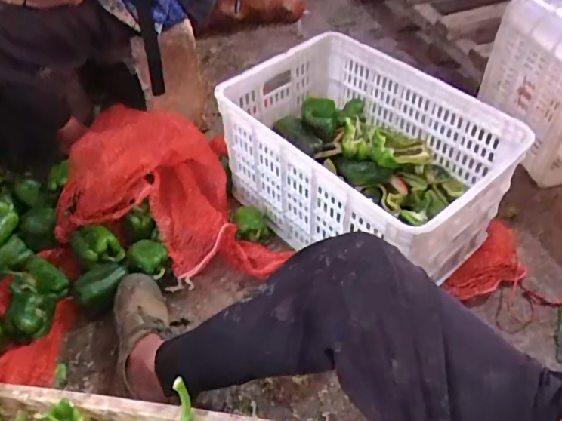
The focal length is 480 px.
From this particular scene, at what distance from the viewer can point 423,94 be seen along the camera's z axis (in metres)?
0.951

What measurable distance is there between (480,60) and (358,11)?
0.376 m

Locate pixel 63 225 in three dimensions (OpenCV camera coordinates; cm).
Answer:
(-45.7, 3.1, 101.9)

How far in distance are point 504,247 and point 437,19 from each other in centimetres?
76.1

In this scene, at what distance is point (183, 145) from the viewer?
42.23 inches

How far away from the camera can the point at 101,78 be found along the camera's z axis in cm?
124.5

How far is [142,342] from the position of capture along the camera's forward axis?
0.789 metres

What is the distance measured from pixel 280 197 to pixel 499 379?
0.554 meters

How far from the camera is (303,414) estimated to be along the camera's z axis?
825 millimetres

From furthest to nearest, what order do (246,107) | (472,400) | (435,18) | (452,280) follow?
(435,18), (246,107), (452,280), (472,400)

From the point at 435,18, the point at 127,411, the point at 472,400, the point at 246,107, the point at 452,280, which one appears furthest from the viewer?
the point at 435,18

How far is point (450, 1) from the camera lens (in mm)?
1358

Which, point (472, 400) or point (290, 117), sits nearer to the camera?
point (472, 400)

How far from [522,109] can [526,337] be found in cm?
48.7

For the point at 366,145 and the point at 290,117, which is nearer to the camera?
the point at 366,145

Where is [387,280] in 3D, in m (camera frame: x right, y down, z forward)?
(0.125, 0.082, 0.566)

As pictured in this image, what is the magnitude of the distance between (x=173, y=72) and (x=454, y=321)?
0.900 m

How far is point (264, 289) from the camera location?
2.278 feet

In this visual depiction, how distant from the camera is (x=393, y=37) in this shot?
4.850ft

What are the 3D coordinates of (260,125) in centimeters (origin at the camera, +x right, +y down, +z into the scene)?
(-3.7, -15.1, 85.9)

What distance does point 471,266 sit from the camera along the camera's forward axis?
0.942m

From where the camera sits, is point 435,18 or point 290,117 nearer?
point 290,117

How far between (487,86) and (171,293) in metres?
0.828
